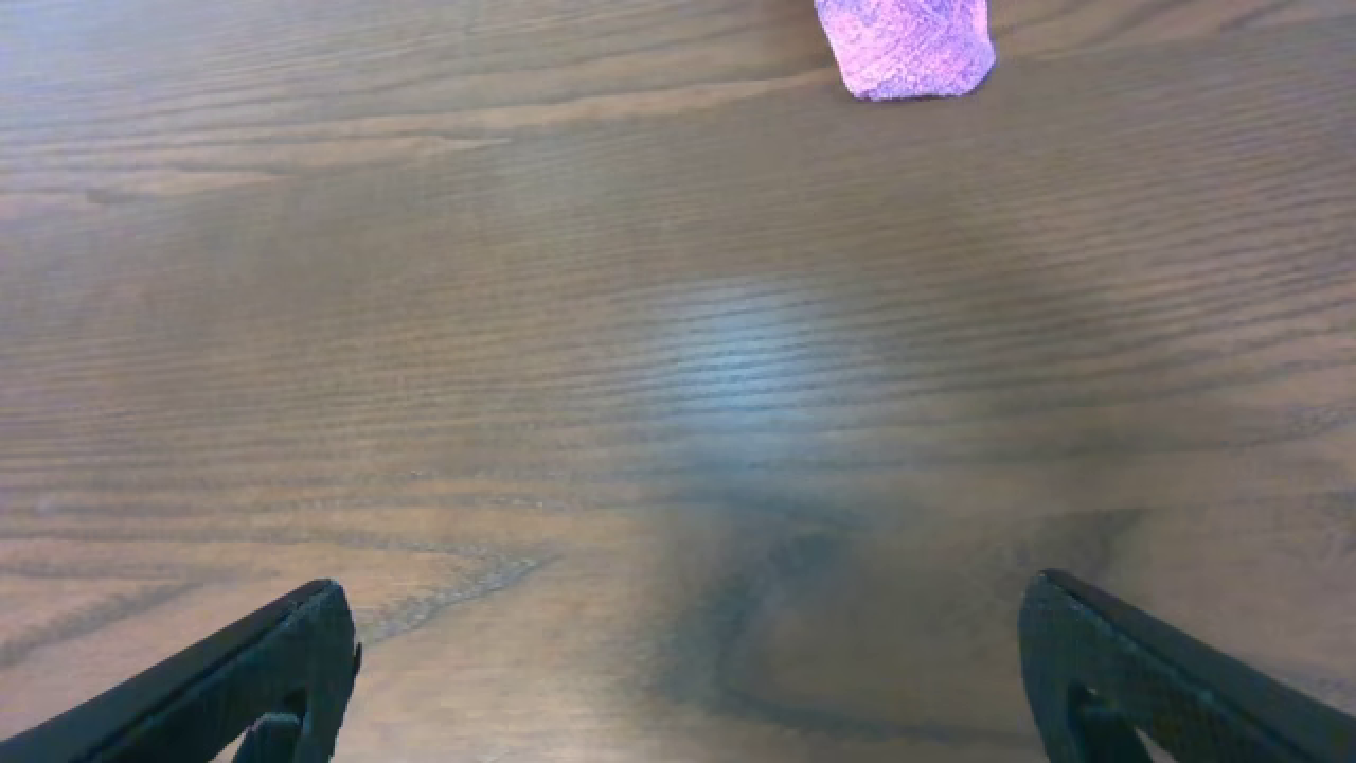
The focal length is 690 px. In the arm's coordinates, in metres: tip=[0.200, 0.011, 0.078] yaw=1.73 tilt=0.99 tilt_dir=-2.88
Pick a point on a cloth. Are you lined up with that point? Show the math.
Cloth: pixel (912, 45)
Where the gripper would land if it went straight down: (730, 706)
Error right in the picture ≈ 0.078 m
Error up in the picture ≈ 0.215 m
Picture right, in the arm's axes = (cos(yaw), sin(yaw)) = (cos(1.73), sin(1.73)) = (-0.159, 0.987)
Picture up, in the arm's axes = (-sin(yaw), cos(yaw)) = (-0.987, -0.159)
Move = error right × picture right + error up × picture up = 0.078 × (-0.159, 0.987) + 0.215 × (-0.987, -0.159) = (-0.225, 0.043) m
Target = tip + move = (0.200, 0.011) + (-0.225, 0.043) = (-0.025, 0.054) m
Distance to move = √((-0.225)² + 0.043²) = 0.229 m
Lined up (within 0.02 m)? 0.229 ≥ 0.02, so no
